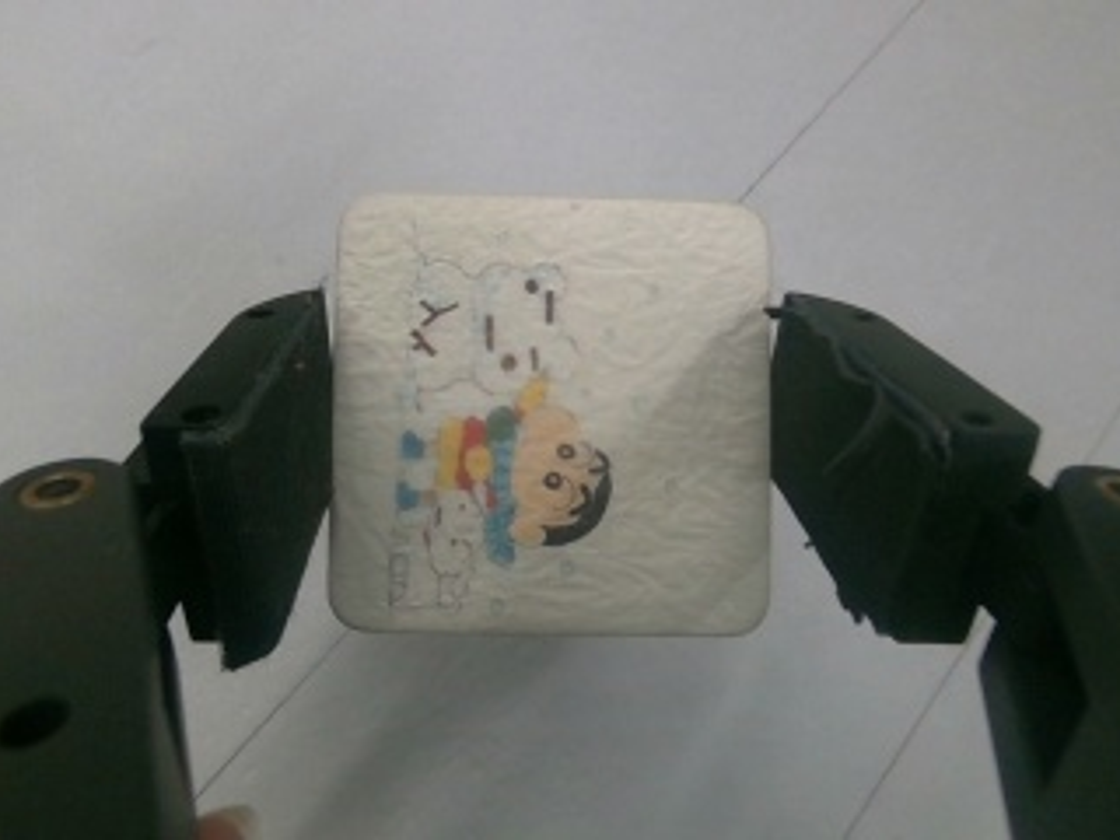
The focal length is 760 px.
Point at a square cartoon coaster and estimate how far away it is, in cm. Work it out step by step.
Location: (547, 509)
Edge pixels: (337, 414), (768, 414)
Span in pixels = 768 - 337 = 431 px
Physical span ≈ 5.9 cm
Depth = focal length * physical span / span in pixels = 760 * 5.9 / 431 = 10.4 cm
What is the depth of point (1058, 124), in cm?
18.4
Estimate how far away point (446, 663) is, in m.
0.14
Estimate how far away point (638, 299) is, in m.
0.11
